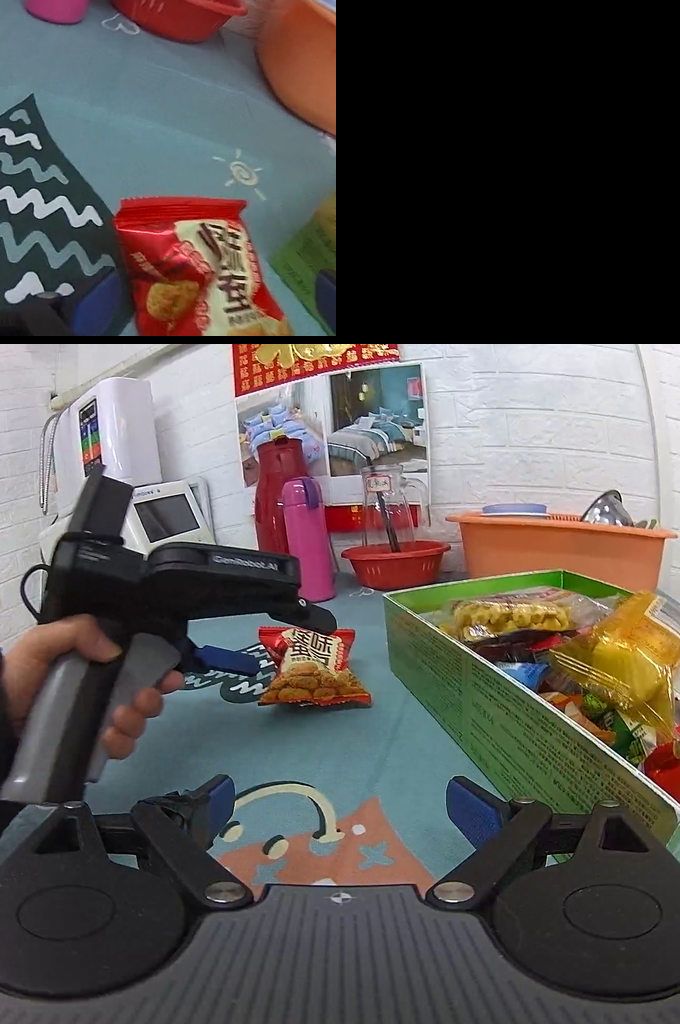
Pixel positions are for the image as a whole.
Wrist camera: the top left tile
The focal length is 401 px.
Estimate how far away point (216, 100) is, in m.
0.367
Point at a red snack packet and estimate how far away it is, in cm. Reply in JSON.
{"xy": [205, 292], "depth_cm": 14.6}
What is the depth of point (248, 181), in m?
0.292
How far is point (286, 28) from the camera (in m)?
0.415
